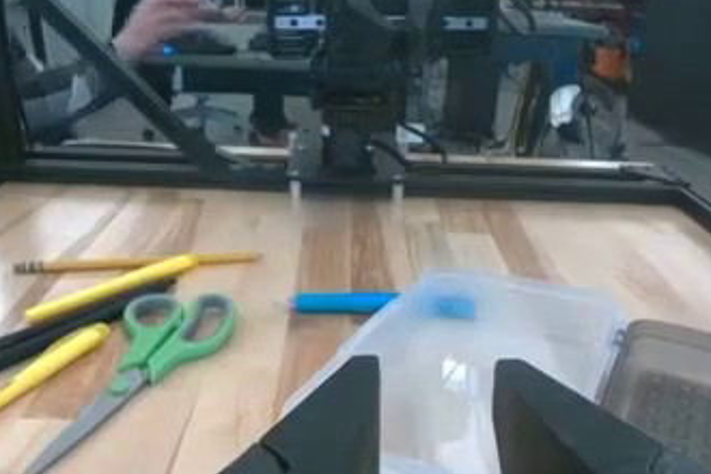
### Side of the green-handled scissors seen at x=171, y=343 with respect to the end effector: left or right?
Going by the photo, left.

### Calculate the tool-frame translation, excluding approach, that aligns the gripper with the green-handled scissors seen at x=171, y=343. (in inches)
The gripper should go 5.3 inches to the left and 5.6 inches down.

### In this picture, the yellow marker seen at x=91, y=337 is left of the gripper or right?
Confirmed: left.

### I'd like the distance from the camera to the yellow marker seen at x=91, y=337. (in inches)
The depth is 16.8 inches.

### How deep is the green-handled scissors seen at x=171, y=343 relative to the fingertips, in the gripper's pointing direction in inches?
Looks like 11.4 inches.

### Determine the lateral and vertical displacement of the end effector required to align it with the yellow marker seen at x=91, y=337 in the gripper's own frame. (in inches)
To center the yellow marker seen at x=91, y=337 on the tool axis, the gripper moves 7.2 inches to the left and 5.4 inches down.

